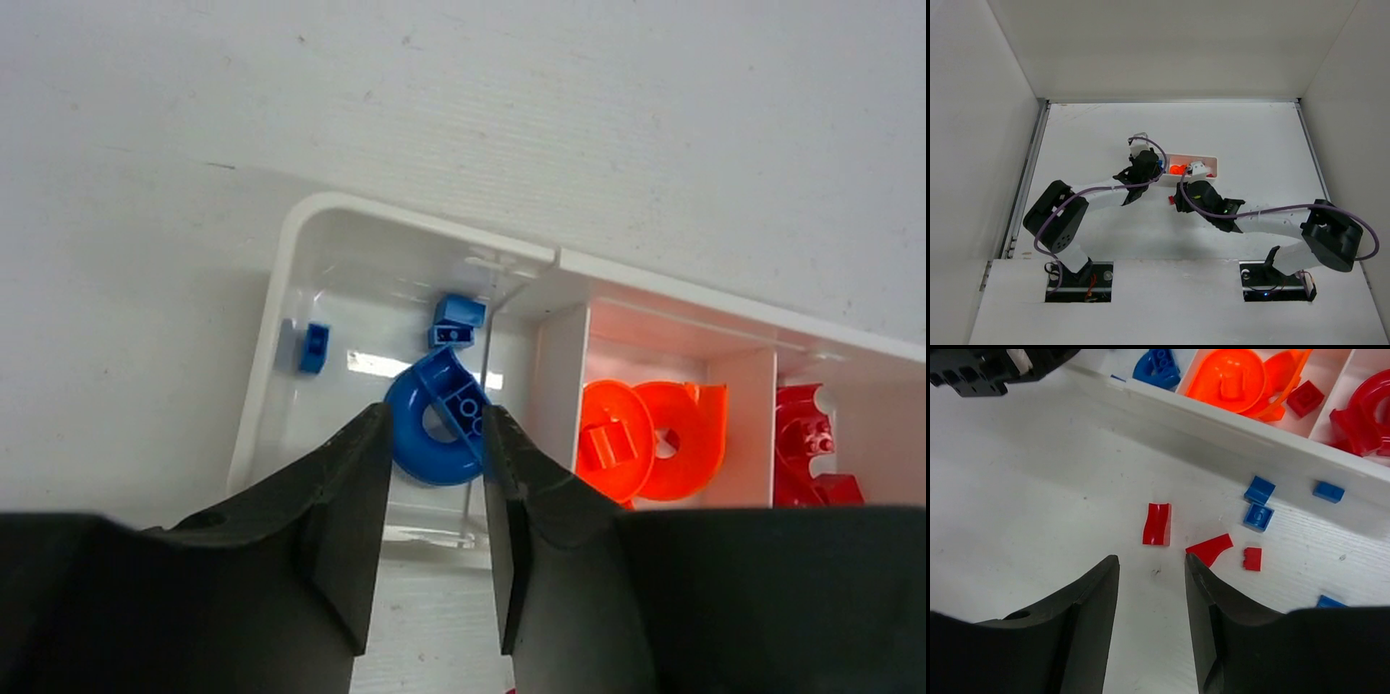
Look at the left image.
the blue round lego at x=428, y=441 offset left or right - 0.8 cm left
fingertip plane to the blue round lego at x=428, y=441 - 2.5 cm
